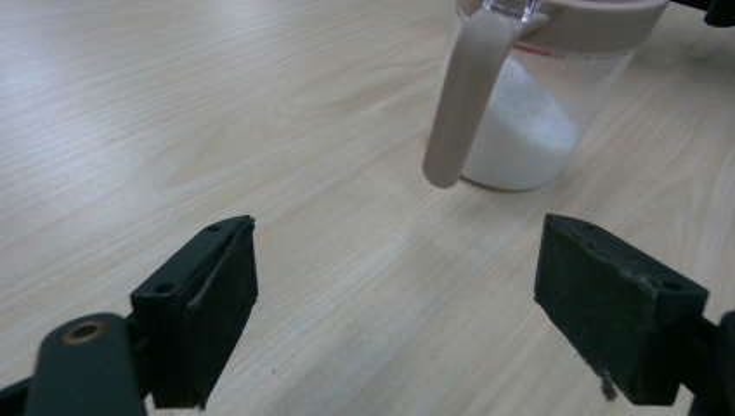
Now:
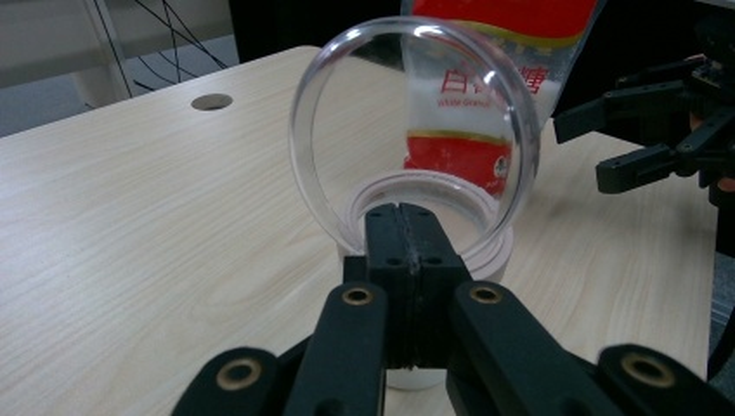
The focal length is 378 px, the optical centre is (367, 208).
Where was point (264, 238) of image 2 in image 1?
[344, 62]
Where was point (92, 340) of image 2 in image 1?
[181, 119]
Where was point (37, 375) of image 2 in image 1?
[133, 137]
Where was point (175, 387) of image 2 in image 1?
[263, 162]
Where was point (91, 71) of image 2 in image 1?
out of view
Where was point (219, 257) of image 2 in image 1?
[299, 72]
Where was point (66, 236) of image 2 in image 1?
[148, 41]
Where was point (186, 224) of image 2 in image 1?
[264, 44]
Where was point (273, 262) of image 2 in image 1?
[354, 81]
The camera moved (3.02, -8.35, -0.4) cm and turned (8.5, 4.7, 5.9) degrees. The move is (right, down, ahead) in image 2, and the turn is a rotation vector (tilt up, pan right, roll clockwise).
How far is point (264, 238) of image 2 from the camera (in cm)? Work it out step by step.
Match in image 1: (344, 62)
Lens distortion: small
Corrected for the turn = (344, 62) rotated by (-8.5, -4.7, -5.9) degrees = (303, 127)
Parallax in y = 127 - 238 = -111 px
Pixels from centre = 127 - 208 = -81 px
Depth = (focal length · move down - pixels from centre · move ahead) / parallax = (378 · (-8.35) - (-81) · (-0.4)) / (-111) = (-3156.3 - 32.4) / (-111) = -3188.7 / (-111) = 28.7 cm
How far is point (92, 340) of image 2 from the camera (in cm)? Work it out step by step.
Match in image 1: (181, 119)
Lens distortion: small
Corrected for the turn = (181, 119) rotated by (-8.5, -4.7, -5.9) degrees = (139, 195)
Parallax in y = 195 - 340 = -145 px
Pixels from centre = 195 - 208 = -13 px
Depth = (focal length · move down - pixels from centre · move ahead) / parallax = (378 · (-8.35) - (-13) · (-0.4)) / (-145) = (-3156.3 - 5.2) / (-145) = -3161.5 / (-145) = 21.8 cm
